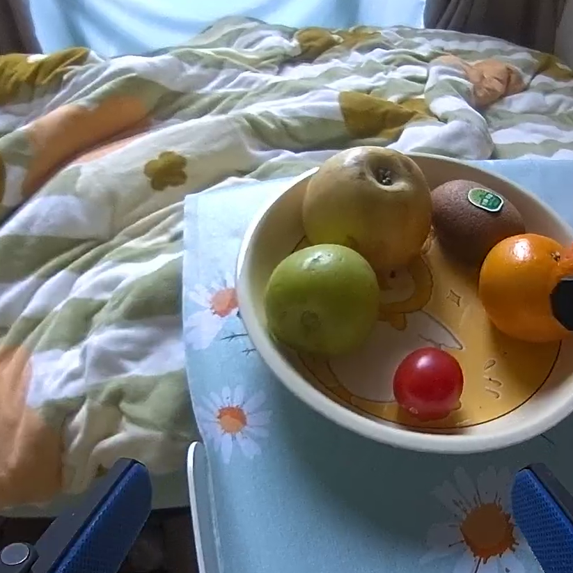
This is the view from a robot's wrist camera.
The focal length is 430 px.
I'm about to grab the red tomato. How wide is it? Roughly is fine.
0.03 meters
